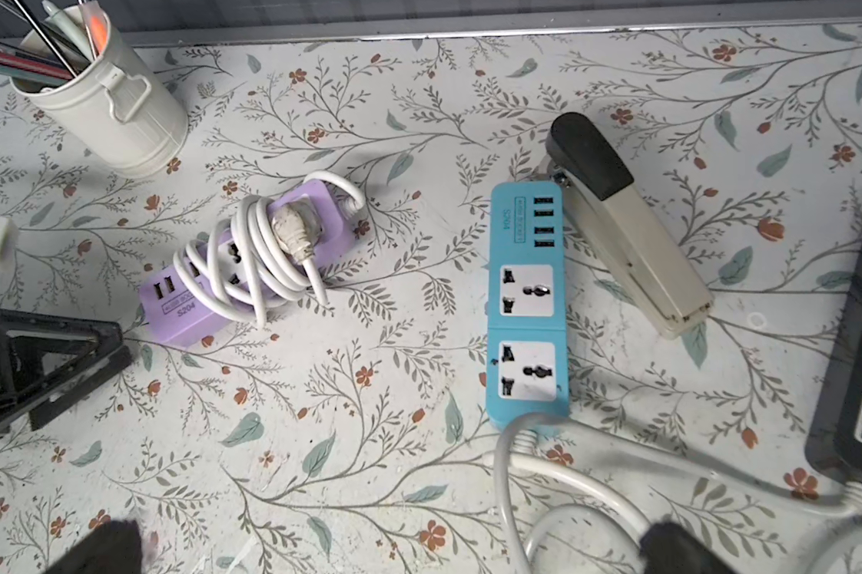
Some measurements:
Question: Poking the stapler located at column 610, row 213 so it moves away from the image's vertical centre line: left or right side?
Answer: Left.

Question: Would the stapler be left of centre in a horizontally flipped copy of this image?
Answer: Yes.

